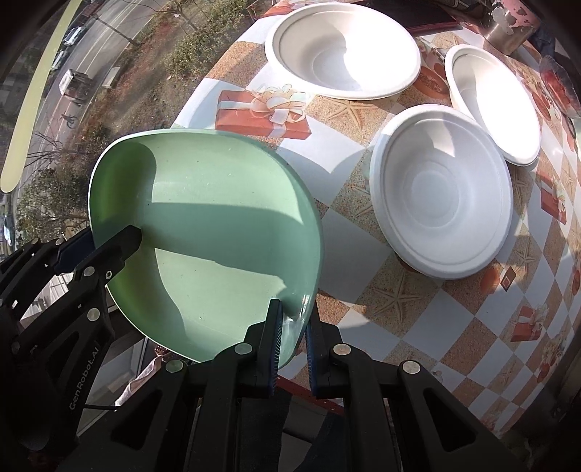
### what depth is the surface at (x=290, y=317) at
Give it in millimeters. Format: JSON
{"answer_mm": 116}

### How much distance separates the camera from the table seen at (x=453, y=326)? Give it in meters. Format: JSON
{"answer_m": 0.152}

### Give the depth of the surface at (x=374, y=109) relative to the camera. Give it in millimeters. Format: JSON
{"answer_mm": 142}

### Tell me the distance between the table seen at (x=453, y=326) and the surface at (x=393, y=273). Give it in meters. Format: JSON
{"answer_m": 0.087}

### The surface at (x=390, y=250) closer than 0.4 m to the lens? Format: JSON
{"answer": true}

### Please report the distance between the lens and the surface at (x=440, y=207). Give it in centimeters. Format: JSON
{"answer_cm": 14.4}

